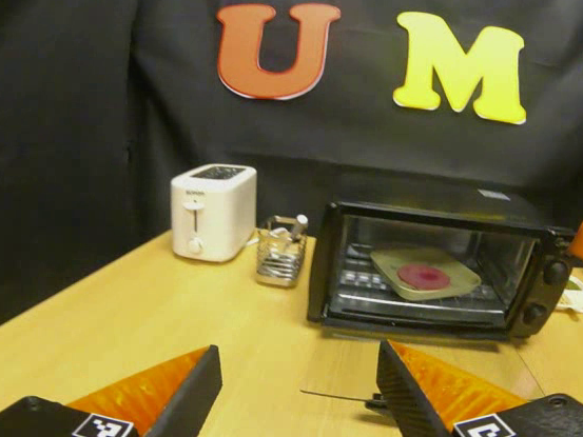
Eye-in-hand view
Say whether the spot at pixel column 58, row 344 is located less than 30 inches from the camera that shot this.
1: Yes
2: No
1
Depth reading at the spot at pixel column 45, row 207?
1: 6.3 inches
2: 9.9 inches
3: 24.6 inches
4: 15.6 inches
3
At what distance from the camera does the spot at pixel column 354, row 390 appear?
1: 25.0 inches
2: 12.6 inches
2
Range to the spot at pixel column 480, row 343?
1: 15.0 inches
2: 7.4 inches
1
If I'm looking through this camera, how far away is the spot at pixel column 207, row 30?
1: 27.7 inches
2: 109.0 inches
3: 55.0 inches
1
